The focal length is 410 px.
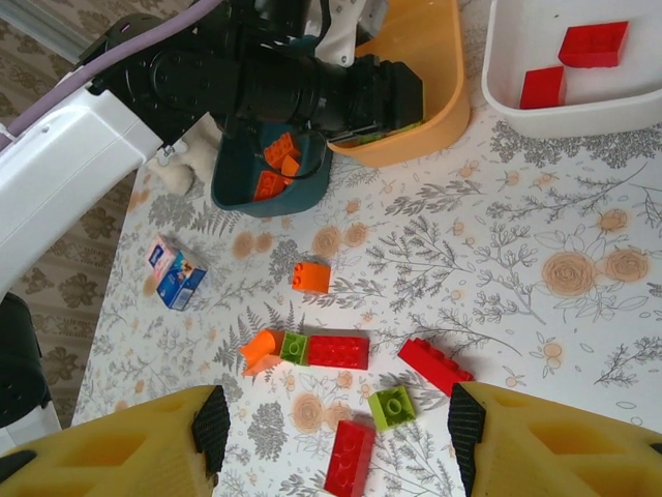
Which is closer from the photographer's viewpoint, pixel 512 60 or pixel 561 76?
pixel 561 76

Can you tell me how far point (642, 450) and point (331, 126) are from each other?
12.90 inches

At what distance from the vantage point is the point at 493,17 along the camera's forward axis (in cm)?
37.6

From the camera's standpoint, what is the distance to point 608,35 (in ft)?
1.153

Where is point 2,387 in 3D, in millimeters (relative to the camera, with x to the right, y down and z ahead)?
(-225, 94, 271)

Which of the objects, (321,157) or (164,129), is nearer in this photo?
(164,129)

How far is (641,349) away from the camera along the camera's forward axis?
296 mm

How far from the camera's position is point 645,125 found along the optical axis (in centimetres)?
33.2

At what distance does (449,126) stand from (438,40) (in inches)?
6.23

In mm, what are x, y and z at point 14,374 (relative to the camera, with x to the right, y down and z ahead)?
(-218, 86, 273)

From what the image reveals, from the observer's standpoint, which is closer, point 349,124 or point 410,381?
point 349,124

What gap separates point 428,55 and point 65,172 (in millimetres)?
416

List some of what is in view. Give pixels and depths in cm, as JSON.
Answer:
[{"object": "table", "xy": [538, 311], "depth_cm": 34.2}, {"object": "teal tub", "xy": [236, 192], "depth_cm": 57.2}, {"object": "white tub", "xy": [580, 114], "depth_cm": 31.5}]

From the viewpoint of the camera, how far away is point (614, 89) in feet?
1.174

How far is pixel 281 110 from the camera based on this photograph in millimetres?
313

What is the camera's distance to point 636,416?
286mm

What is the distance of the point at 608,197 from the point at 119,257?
0.773 metres

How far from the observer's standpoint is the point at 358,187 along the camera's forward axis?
49.1cm
